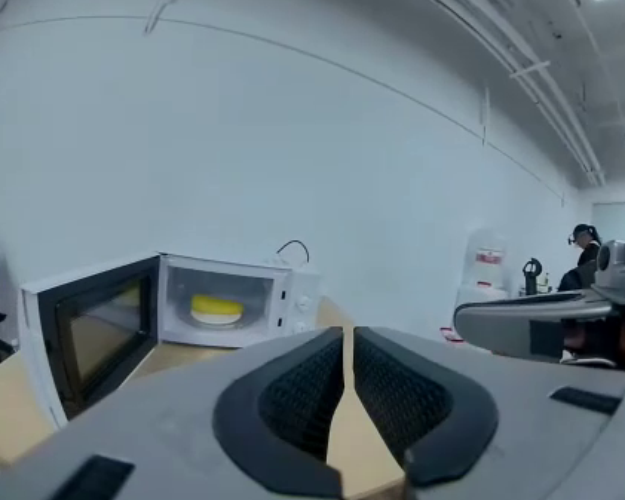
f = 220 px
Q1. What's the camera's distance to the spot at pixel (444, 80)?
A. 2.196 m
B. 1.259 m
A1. B. 1.259 m

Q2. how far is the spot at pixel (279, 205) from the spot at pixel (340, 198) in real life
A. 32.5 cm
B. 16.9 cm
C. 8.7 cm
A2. A. 32.5 cm

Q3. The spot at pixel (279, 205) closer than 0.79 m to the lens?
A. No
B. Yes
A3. A. No

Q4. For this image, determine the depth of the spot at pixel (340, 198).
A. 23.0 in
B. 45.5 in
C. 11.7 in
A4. B. 45.5 in

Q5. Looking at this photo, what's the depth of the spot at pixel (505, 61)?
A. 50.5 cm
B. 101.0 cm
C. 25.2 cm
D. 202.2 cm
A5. B. 101.0 cm

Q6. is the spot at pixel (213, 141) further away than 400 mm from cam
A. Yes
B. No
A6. A. Yes

